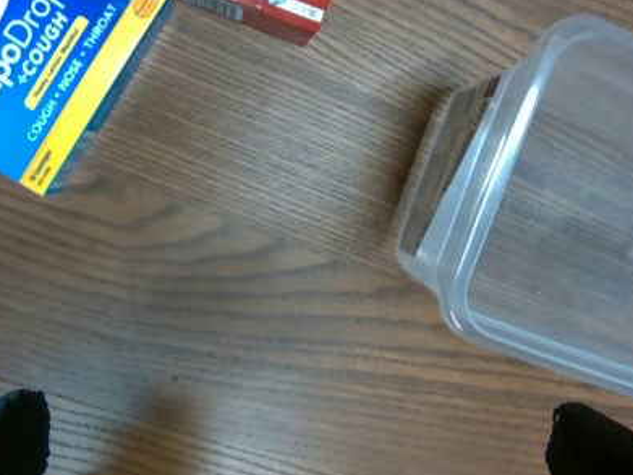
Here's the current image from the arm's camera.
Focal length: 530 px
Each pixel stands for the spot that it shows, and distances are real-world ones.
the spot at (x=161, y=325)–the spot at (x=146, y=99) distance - 12 centimetres
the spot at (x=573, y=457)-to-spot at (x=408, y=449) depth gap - 23 centimetres
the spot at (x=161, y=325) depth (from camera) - 28 centimetres
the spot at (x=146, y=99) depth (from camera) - 27 centimetres
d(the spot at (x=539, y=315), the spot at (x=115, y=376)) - 25 centimetres
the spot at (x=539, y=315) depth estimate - 33 centimetres
